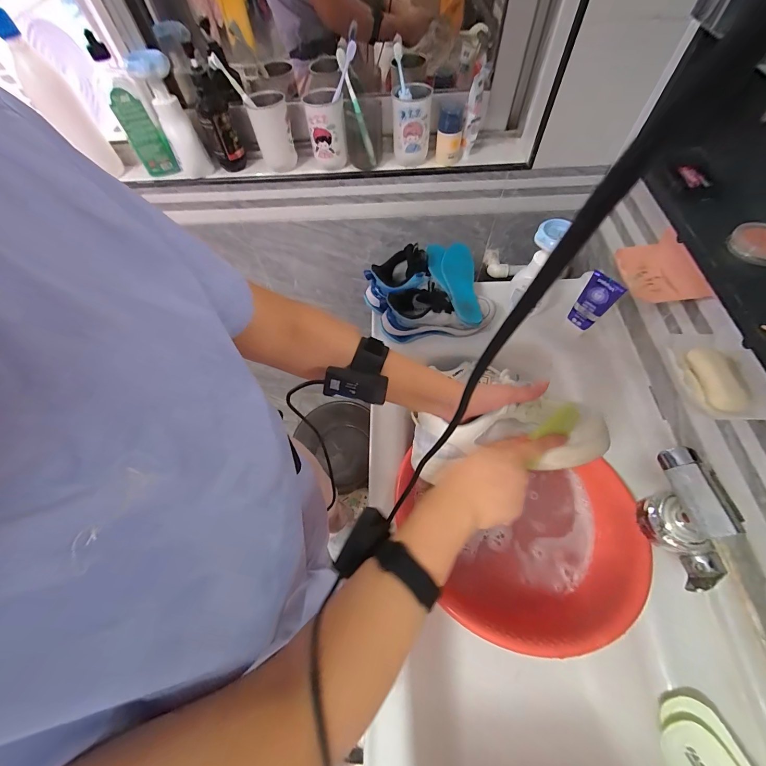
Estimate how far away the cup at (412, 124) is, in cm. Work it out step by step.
Endpoints: (412, 83), (412, 167)
Actual span: about 16.6 cm
Span in the image = 167 - 83 = 84 px
Focal length: about 330 px
Distance = focal length * actual span / span in the image = 330 * 16.6 / 84 = 65.2 cm
